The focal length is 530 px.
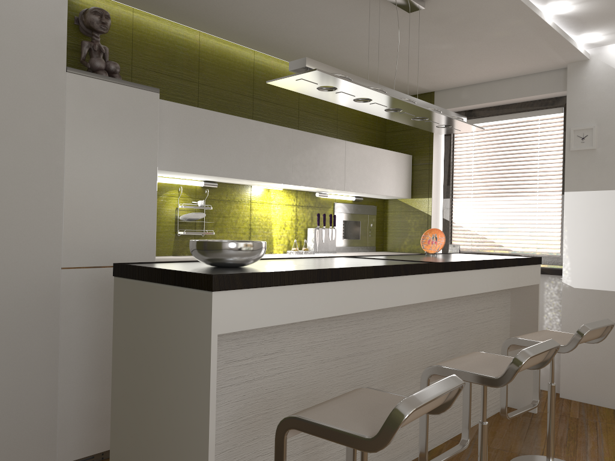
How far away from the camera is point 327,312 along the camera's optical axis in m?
2.13

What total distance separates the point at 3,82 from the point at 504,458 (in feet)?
10.8

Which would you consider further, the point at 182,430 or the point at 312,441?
the point at 312,441

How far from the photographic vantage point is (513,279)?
11.5 feet

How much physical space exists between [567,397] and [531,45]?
272 cm

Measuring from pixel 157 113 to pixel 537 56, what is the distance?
289cm

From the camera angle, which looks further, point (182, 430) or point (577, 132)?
point (577, 132)

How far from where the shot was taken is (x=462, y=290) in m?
2.98

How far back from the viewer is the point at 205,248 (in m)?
2.04

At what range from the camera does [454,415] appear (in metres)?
3.37

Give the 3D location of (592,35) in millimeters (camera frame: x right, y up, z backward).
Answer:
(2073, 1418, -3874)

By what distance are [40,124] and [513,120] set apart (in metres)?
13.5

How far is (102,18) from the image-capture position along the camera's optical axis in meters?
3.09

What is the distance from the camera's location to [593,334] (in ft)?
9.05

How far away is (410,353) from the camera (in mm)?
2975

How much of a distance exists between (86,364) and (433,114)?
7.78ft

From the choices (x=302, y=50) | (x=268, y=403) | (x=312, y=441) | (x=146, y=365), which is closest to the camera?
(x=146, y=365)

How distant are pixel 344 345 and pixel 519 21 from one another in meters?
2.41

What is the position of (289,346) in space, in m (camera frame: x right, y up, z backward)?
(-0.08, -0.49, -2.27)

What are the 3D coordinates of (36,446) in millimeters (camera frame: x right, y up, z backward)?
(-1330, -1059, -2612)

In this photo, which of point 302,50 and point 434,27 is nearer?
point 434,27

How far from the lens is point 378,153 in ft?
16.1

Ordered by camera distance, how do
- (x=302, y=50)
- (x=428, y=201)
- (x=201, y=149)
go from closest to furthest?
(x=201, y=149) < (x=302, y=50) < (x=428, y=201)
